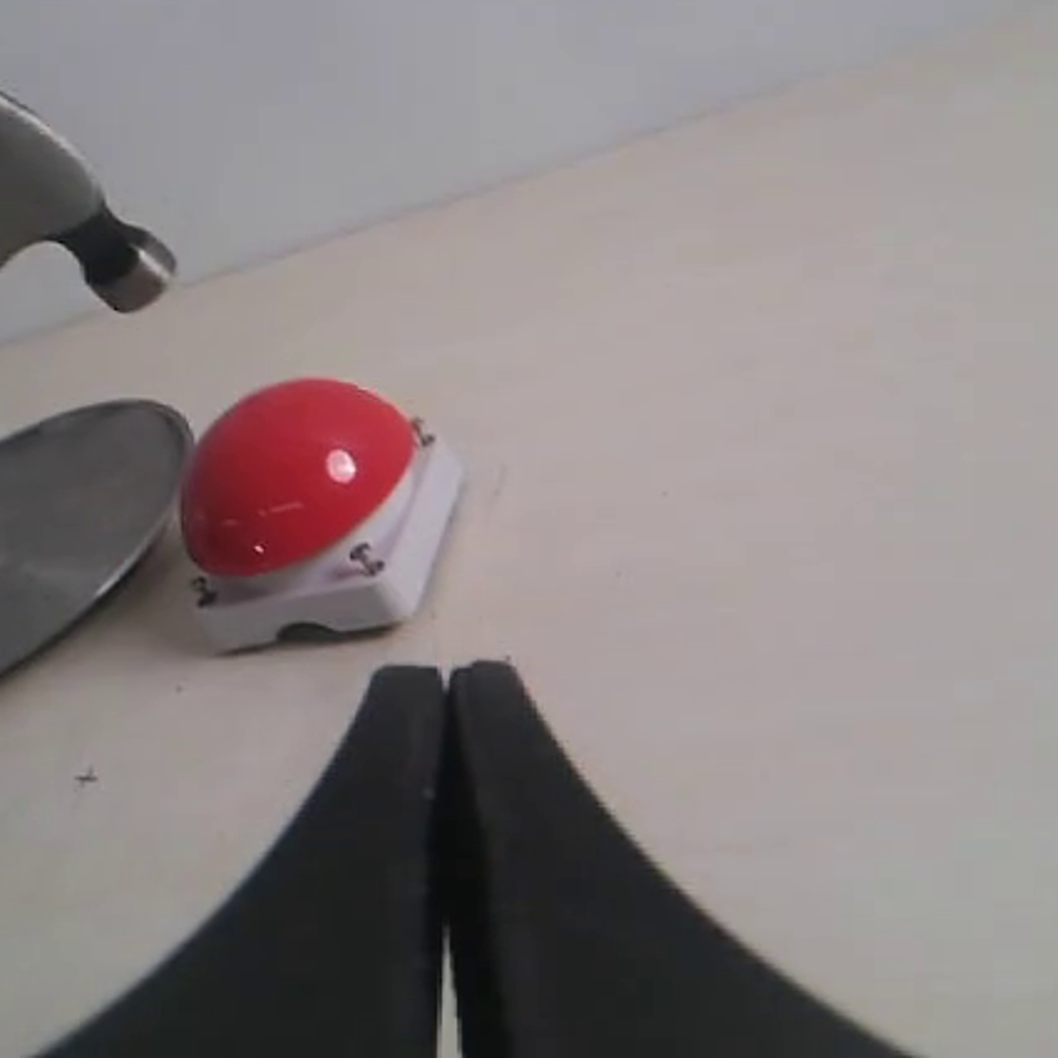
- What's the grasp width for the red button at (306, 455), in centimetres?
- About 8.9 cm
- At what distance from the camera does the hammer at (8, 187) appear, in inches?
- About 14.8 in
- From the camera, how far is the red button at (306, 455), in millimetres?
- About 420 mm
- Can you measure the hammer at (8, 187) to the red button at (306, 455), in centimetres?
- About 12.8 cm
